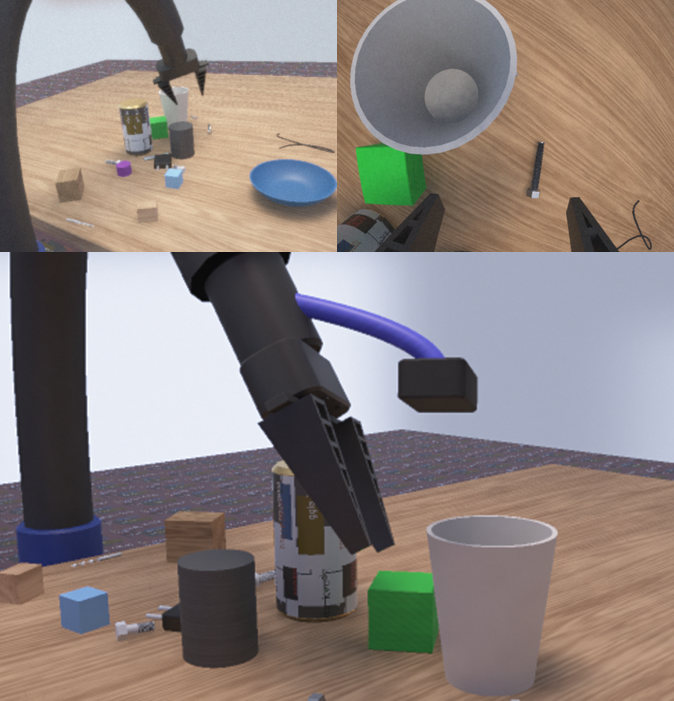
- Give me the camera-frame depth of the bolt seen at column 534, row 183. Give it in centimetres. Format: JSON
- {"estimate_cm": 17.4}
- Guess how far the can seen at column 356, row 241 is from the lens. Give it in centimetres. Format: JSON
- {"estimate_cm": 9.9}
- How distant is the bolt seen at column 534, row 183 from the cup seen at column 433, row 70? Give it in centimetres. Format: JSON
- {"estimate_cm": 14.1}
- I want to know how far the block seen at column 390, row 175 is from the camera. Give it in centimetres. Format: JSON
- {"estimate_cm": 12.0}
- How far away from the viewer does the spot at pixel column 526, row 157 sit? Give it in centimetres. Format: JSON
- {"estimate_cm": 18.3}
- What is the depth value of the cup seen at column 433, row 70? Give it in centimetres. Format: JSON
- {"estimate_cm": 15.7}
